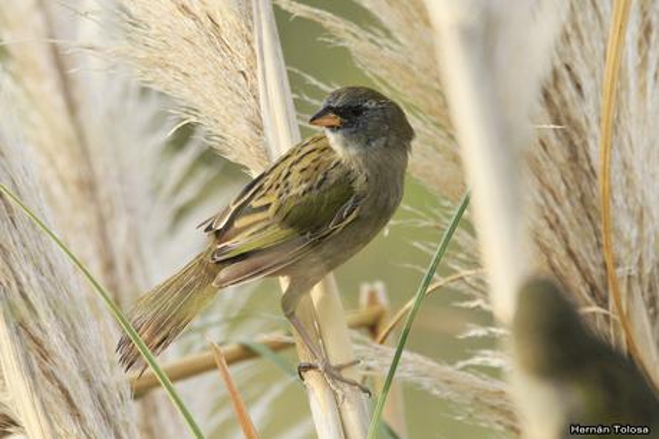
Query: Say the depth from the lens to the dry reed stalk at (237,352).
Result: 76.2 centimetres
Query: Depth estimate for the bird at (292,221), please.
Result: 79.9 centimetres
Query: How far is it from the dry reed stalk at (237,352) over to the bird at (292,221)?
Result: 7.6 centimetres
